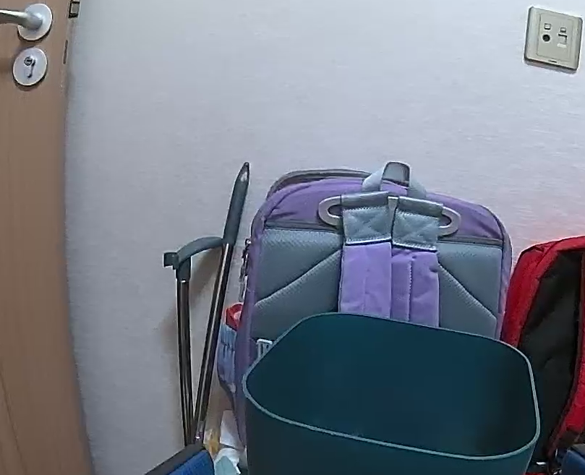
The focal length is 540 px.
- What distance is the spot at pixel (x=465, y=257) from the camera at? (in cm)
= 57.9
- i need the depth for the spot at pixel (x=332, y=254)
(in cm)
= 58.3
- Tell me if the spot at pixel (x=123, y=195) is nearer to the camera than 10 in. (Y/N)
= N
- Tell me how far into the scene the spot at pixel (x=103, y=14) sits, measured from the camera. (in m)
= 0.754
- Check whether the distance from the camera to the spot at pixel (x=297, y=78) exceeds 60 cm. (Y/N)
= Y
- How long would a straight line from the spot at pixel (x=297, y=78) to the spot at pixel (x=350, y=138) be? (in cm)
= 11.6
